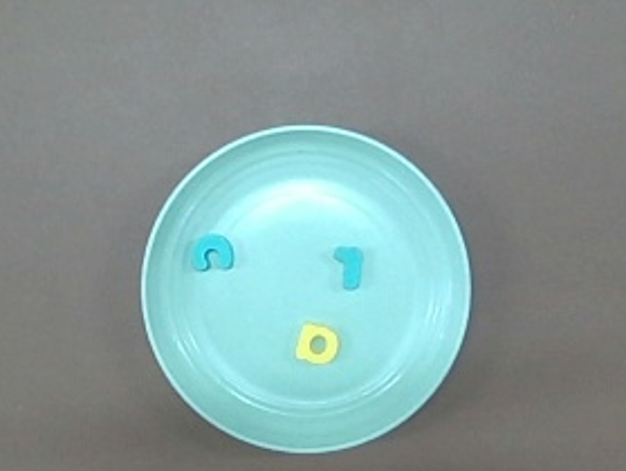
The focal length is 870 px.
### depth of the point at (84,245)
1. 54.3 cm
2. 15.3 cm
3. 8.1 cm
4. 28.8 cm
1.

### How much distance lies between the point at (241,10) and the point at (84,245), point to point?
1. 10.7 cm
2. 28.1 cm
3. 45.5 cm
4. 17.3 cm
4.

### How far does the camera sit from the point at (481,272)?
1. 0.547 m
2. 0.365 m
1.

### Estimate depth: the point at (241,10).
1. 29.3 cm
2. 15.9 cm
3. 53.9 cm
3.

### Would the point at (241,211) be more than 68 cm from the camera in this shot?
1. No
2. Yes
1.

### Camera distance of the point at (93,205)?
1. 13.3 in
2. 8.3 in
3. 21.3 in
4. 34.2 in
3.

